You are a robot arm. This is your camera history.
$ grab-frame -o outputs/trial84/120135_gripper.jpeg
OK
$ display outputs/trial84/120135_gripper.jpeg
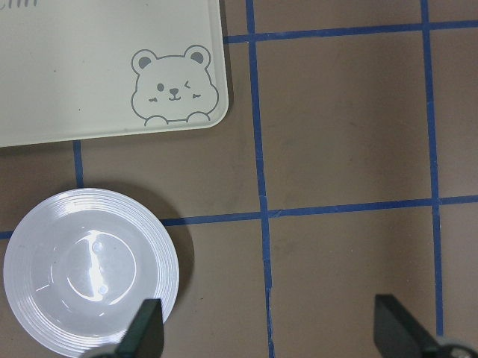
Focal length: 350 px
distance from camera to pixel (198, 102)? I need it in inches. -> About 18.3in from the camera.
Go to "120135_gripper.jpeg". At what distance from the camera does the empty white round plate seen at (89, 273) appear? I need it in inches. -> About 18.5in from the camera.
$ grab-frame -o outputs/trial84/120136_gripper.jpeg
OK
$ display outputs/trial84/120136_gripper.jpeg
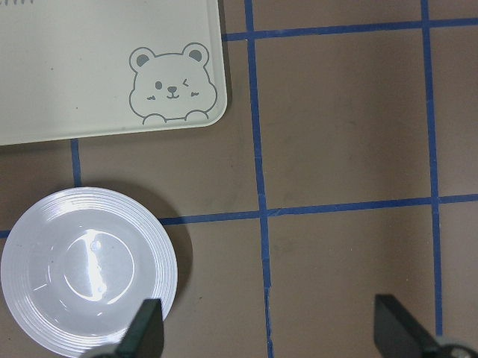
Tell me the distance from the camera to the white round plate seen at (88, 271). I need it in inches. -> It's roughly 18.4in from the lens.
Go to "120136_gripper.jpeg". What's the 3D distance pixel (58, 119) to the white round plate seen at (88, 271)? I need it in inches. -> They're about 8.2in apart.
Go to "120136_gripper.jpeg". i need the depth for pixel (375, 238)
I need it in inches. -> The depth is 18.9in.
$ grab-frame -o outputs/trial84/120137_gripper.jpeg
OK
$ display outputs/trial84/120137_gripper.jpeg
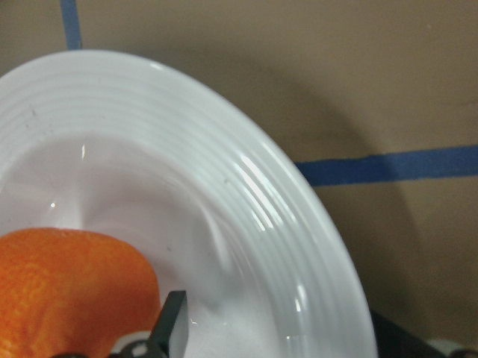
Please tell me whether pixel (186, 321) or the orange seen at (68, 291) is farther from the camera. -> Pixel (186, 321) is deeper.
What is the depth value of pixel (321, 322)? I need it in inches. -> 4.3in or so.
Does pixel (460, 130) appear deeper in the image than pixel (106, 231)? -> No.
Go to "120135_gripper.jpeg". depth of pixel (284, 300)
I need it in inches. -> Roughly 19.0in from the viewpoint.
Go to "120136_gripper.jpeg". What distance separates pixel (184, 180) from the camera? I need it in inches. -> Maybe 18.5in.
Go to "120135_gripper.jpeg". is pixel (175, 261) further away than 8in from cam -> Yes.
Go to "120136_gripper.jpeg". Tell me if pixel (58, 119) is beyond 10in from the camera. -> Yes.
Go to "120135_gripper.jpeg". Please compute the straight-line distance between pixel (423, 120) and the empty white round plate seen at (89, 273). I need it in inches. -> I'd say 19.6in.
